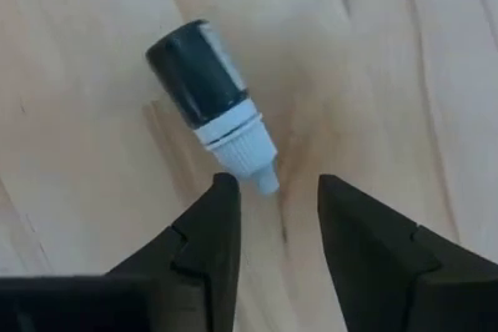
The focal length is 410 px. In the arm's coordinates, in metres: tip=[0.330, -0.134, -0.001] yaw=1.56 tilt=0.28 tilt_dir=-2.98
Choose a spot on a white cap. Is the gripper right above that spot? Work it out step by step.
White cap: at (242, 142)
Where the gripper would land: (279, 185)
Offset right in the image ~ -0.010 m
Offset up in the image ~ 0.014 m
Image right, in the arm's axes = (cos(yaw), sin(yaw)) = (cos(1.56), sin(1.56)) = (0.011, 1.000)
Image up, in the arm's axes = (-sin(yaw), cos(yaw)) = (-1.000, 0.011)
Move = offset right * image right + offset up * image up = -0.010 * (0.011, 1.000) + 0.014 * (-1.000, 0.011) = (-0.014, -0.010) m
Goal = tip + move = (0.330, -0.134) + (-0.014, -0.010) = (0.316, -0.144) m
Distance to move = sqrt((-0.014)**2 + (-0.010)**2) = 0.017 m
Lined up (within 0.02 m)? 0.017 < 0.02, so yes
